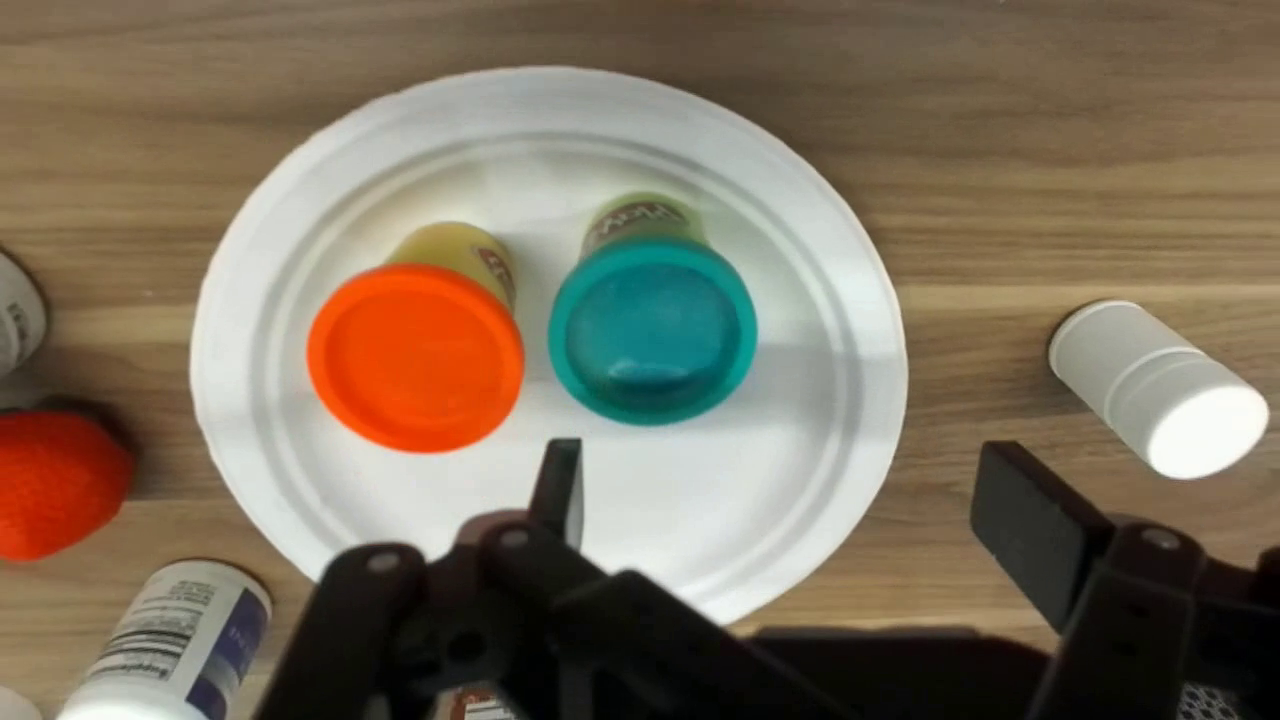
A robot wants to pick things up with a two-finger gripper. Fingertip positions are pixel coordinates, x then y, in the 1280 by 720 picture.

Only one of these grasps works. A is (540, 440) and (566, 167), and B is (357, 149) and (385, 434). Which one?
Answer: B

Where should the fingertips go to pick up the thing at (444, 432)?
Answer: [[386, 170], [519, 413]]

